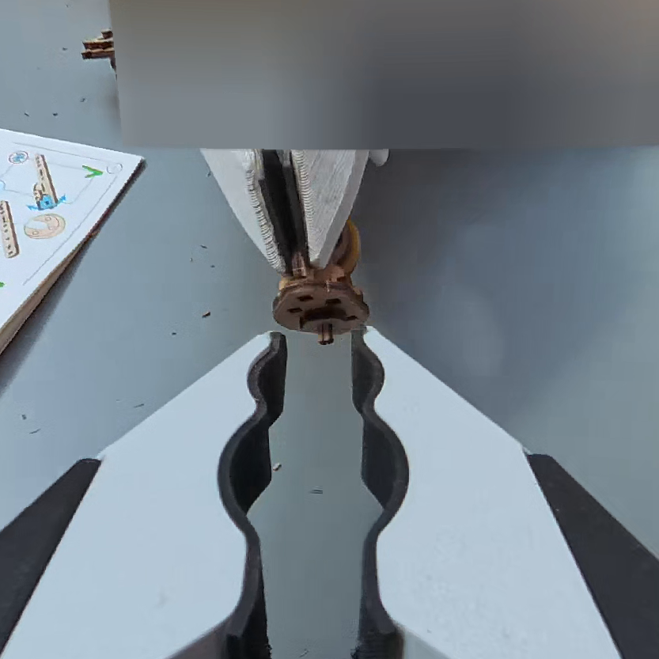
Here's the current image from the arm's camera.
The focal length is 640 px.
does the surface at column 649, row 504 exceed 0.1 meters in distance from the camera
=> Yes.
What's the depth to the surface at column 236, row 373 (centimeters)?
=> Somewhere near 11.5 centimeters.
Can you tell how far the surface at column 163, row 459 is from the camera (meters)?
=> The surface at column 163, row 459 sits about 0.093 meters away.
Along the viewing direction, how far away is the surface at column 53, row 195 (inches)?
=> I'd say 10.2 inches.
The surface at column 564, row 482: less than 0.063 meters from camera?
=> No.
